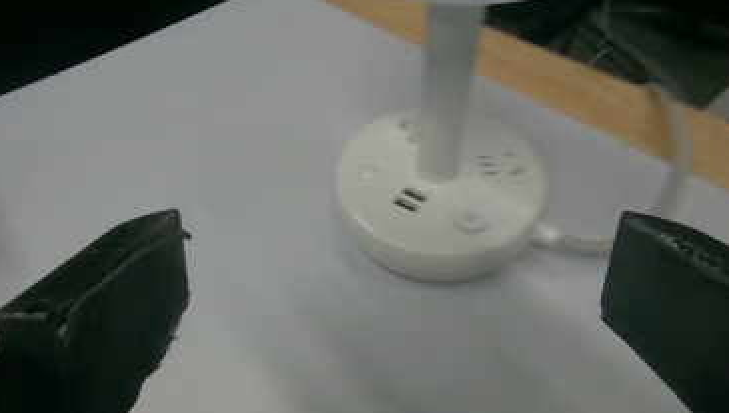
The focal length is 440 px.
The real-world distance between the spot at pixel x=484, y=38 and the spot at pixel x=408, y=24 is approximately 7.7 cm.
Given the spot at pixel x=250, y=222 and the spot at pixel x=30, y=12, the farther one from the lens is the spot at pixel x=30, y=12.
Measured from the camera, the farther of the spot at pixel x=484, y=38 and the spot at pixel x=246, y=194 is the spot at pixel x=484, y=38.
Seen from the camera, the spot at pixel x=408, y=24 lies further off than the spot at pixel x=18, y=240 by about 17.9 cm.
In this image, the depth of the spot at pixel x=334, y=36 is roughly 40.0 cm.
